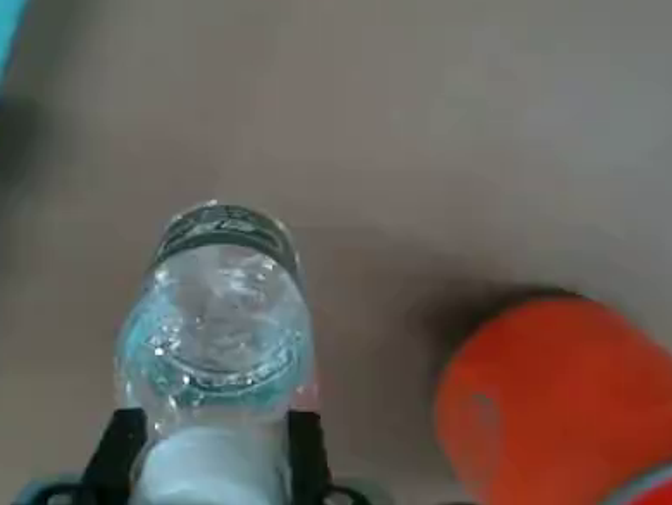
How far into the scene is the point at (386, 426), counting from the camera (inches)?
22.8
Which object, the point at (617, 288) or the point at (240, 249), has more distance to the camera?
point at (617, 288)
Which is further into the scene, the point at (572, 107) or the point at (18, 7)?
point at (572, 107)
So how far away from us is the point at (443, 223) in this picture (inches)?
20.8
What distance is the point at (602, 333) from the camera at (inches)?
19.1
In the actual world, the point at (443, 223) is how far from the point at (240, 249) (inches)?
13.9
